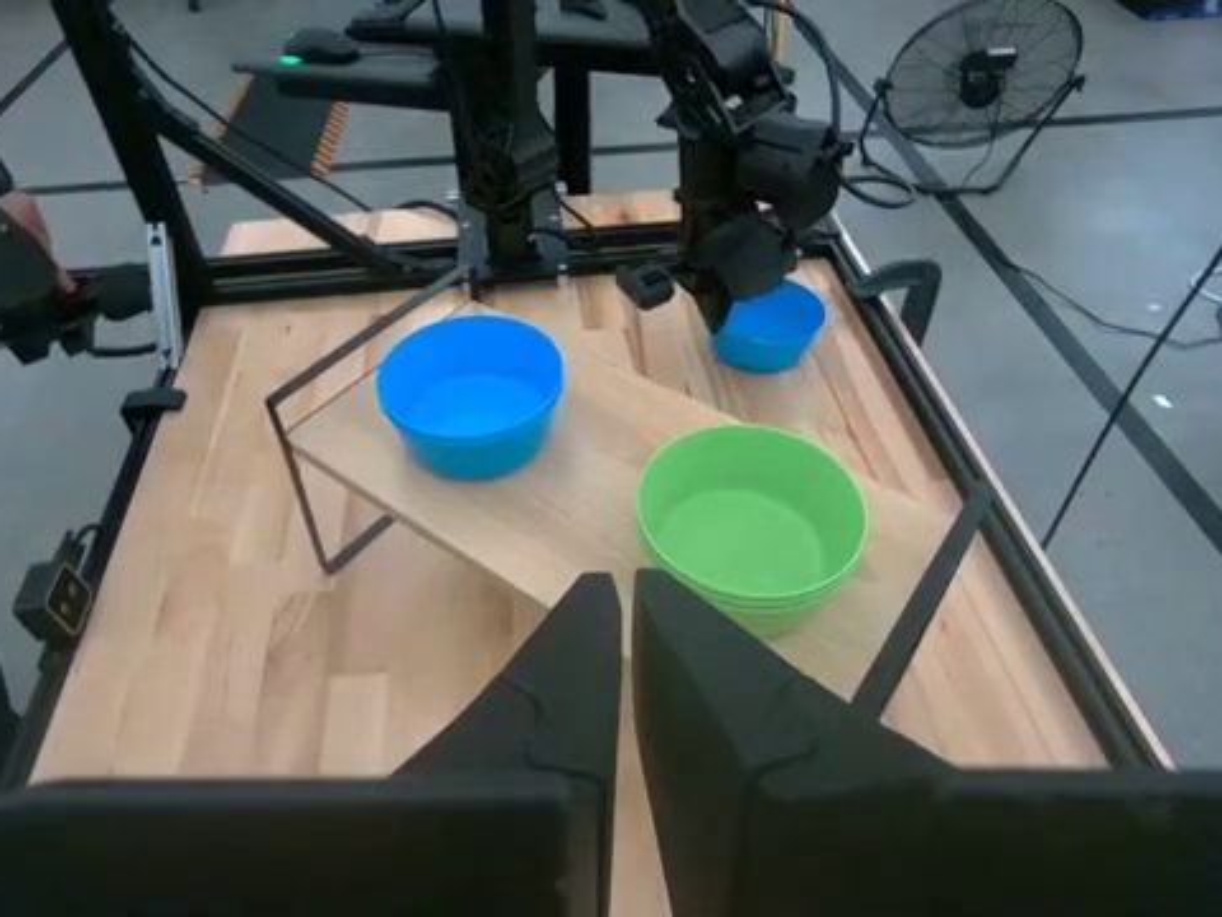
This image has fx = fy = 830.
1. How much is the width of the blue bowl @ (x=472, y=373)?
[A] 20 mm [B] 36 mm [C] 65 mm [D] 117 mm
[D] 117 mm
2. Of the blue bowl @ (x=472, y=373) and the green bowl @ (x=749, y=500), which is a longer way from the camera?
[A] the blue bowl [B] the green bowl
[A] the blue bowl
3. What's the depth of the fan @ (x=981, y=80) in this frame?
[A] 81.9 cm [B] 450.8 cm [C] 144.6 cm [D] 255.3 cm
[D] 255.3 cm
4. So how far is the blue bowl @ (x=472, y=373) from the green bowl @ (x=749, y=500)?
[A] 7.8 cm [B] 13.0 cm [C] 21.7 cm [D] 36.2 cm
[C] 21.7 cm
